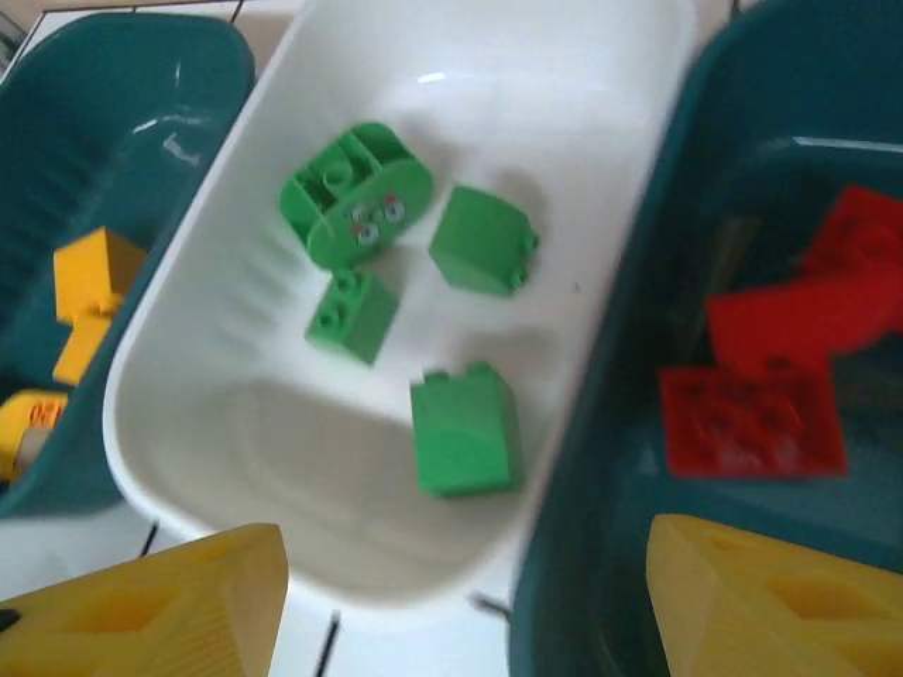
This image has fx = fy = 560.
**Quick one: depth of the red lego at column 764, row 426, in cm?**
~16.6 centimeters

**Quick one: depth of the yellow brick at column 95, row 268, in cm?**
~26.5 centimeters

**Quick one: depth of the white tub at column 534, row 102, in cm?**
~25.9 centimeters

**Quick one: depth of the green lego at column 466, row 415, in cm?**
~18.8 centimeters

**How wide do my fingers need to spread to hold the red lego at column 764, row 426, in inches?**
~1.2 inches

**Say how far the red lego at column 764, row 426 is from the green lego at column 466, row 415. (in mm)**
~91 millimeters

